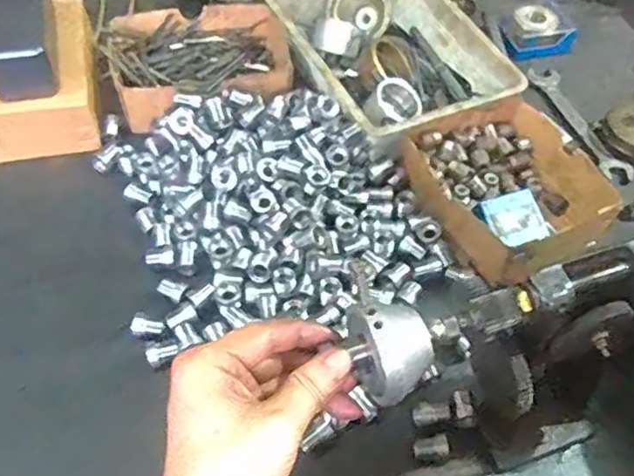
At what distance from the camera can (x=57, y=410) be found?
0.485 m

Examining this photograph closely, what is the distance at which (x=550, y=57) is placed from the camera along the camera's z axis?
2.475ft

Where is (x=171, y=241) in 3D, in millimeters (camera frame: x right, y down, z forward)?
(-123, 4, 566)

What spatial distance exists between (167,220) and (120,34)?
0.770ft

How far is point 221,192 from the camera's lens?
22.82 inches

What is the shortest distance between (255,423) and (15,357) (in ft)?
1.026

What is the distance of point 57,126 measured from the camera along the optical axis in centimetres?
61.9

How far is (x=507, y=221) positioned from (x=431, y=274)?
3.30 inches

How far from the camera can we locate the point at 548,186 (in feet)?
2.053

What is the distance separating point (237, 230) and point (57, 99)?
0.669ft

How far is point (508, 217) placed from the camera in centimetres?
57.2

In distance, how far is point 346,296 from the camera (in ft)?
1.752

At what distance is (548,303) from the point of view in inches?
13.74

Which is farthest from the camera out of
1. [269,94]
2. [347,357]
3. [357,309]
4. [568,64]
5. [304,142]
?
[568,64]

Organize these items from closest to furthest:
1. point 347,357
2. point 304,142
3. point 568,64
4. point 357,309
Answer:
point 347,357 → point 357,309 → point 304,142 → point 568,64

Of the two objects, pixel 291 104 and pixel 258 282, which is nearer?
pixel 258 282

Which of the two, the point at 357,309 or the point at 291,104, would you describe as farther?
the point at 291,104

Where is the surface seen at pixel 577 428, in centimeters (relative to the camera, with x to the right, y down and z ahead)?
(19.4, 14.2, 47.8)

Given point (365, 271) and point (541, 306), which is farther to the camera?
point (365, 271)

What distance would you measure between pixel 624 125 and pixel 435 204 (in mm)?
236

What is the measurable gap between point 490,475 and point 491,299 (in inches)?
6.89

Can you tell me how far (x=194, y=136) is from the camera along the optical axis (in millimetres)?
615

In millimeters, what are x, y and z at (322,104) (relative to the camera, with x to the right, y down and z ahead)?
(6, -129, 663)
